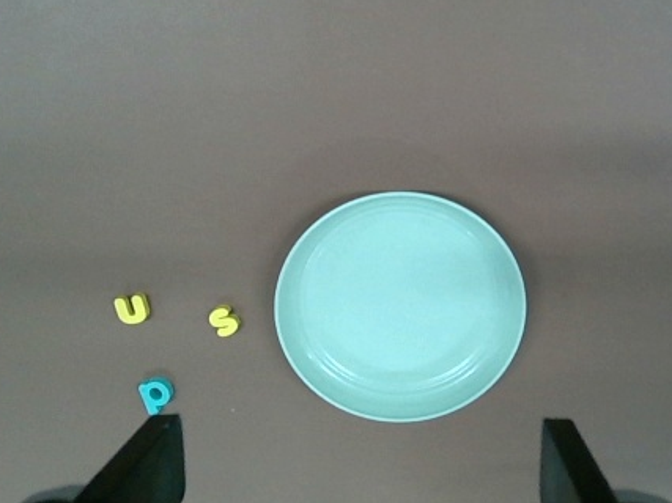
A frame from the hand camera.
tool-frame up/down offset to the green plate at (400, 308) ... Down by 2.4 in.
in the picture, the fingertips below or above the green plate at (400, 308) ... Below.
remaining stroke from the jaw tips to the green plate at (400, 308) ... 13.1 in.
